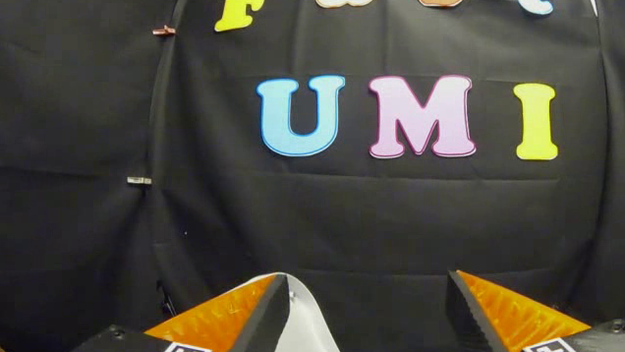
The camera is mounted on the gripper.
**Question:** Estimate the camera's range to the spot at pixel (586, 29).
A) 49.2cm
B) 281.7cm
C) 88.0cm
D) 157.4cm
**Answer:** C) 88.0cm

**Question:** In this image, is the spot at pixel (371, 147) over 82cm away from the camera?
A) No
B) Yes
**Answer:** B) Yes

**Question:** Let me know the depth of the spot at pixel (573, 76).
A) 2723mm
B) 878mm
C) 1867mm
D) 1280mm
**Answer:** B) 878mm

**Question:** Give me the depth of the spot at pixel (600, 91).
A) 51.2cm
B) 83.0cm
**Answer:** B) 83.0cm

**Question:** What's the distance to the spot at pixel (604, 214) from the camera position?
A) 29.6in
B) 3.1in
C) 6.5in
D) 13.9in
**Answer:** A) 29.6in

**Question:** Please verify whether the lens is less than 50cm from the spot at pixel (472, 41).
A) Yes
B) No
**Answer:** B) No

